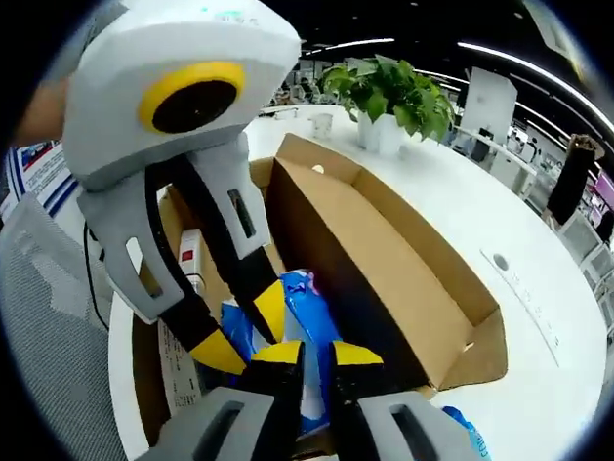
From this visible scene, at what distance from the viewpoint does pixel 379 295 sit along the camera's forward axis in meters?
0.109

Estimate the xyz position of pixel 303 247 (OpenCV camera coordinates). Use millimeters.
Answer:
(-4, 17, 203)

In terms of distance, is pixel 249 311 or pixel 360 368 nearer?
pixel 360 368

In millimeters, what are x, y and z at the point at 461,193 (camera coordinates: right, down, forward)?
(389, -101, 414)

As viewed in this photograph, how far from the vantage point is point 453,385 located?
0.199 ft

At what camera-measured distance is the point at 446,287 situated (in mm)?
195

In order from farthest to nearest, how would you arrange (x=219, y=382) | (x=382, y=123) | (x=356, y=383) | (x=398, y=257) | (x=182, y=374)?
1. (x=382, y=123)
2. (x=398, y=257)
3. (x=219, y=382)
4. (x=182, y=374)
5. (x=356, y=383)

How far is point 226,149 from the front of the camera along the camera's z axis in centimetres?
8.6

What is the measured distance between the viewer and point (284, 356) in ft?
0.263

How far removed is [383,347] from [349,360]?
0.128 feet

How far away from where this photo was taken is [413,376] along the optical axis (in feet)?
0.256

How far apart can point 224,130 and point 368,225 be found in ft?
0.579

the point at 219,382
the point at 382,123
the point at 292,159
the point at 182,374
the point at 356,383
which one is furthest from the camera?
the point at 382,123

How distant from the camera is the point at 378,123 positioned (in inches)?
18.84

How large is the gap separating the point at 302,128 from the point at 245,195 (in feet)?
2.503

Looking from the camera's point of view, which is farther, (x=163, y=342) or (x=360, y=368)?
(x=163, y=342)

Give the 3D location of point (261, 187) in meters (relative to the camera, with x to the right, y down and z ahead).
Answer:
(-0.064, -0.061, 0.281)

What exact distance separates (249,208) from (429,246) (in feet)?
0.723

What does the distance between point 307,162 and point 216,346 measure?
26.3cm

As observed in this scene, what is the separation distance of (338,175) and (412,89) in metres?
0.329

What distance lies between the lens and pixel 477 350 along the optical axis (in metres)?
0.084

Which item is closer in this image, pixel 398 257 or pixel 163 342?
pixel 163 342

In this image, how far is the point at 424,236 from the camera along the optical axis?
23.2 cm
